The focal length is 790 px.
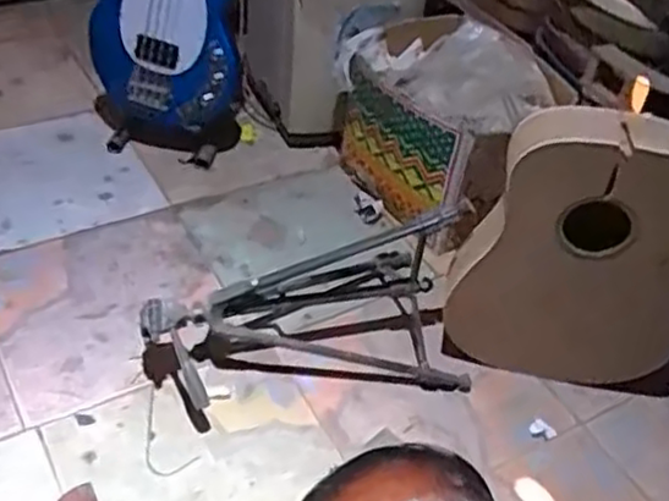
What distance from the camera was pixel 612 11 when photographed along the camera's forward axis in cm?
149.7

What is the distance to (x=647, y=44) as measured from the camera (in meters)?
1.458

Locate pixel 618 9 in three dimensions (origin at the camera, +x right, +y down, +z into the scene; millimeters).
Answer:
(540, -459, 1481)

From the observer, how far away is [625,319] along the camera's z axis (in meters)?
1.260

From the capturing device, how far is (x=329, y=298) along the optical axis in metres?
1.438

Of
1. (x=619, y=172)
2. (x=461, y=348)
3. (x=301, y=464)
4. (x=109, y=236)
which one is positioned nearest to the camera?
(x=619, y=172)

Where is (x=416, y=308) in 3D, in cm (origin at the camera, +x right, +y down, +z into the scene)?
(15.1, 10.7, 144.9)

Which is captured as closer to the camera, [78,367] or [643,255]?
[643,255]

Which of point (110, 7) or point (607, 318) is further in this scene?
point (110, 7)

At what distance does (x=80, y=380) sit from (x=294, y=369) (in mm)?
355

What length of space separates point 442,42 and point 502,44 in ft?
0.400

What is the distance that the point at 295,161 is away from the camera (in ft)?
5.724

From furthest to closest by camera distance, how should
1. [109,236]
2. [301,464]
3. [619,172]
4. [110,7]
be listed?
1. [110,7]
2. [109,236]
3. [301,464]
4. [619,172]

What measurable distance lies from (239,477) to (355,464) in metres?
0.178

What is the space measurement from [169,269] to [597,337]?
77.1cm

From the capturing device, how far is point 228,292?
4.252ft

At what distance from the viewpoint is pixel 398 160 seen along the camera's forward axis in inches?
61.08

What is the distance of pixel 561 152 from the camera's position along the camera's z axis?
109.0 centimetres

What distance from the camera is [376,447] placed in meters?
1.260

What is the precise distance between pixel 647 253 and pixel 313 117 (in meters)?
0.822

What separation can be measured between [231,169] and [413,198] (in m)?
0.429

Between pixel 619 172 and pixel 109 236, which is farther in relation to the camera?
pixel 109 236

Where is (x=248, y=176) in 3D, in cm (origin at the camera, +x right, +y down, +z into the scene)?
(-18.6, -16.1, 173.2)
